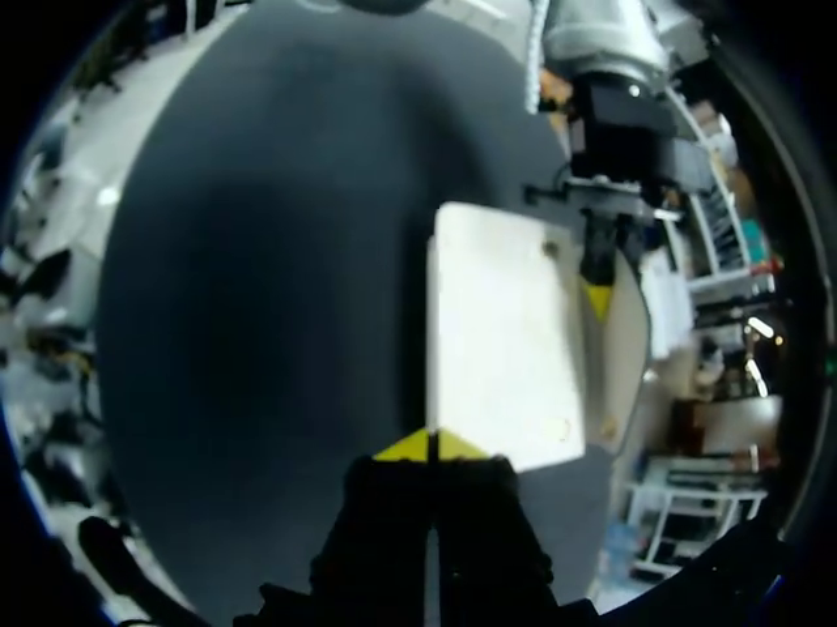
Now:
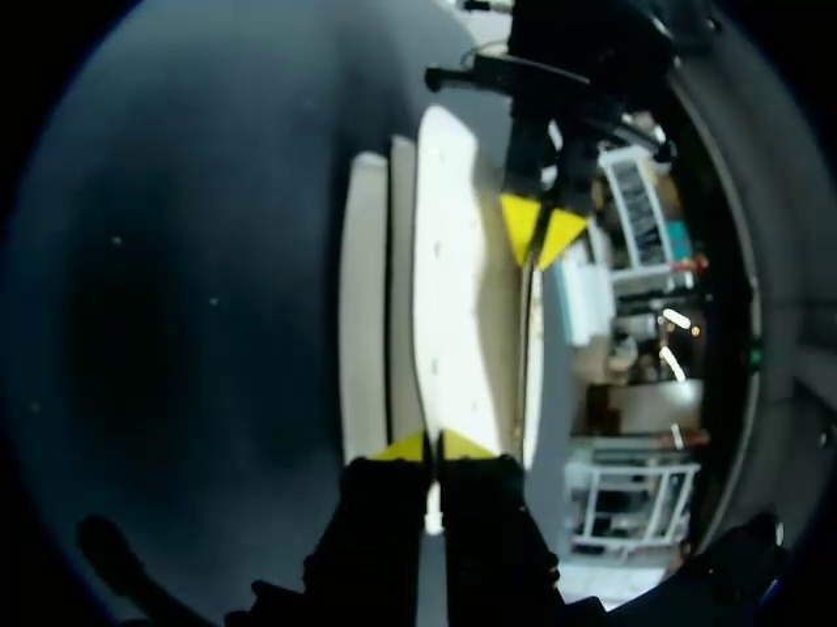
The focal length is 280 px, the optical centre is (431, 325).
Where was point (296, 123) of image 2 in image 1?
[333, 200]
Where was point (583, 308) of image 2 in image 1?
[662, 320]
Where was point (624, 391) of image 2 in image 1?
[709, 407]
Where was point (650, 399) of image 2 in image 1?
[734, 416]
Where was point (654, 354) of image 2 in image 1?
[740, 367]
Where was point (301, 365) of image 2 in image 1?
[341, 364]
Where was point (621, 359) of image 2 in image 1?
[708, 373]
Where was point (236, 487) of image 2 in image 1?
[290, 433]
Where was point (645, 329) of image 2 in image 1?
[733, 340]
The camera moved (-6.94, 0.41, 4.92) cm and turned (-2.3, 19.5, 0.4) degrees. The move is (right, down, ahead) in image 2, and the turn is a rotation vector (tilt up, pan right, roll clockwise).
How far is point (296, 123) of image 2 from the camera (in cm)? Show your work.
In image 1: (333, 200)
Lens distortion: too large to triangulate
Depth by eye ≈ 11.5 cm
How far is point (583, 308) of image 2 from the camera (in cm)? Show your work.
In image 1: (662, 320)
Lens distortion: too large to triangulate
Depth by eye ≈ 151.9 cm
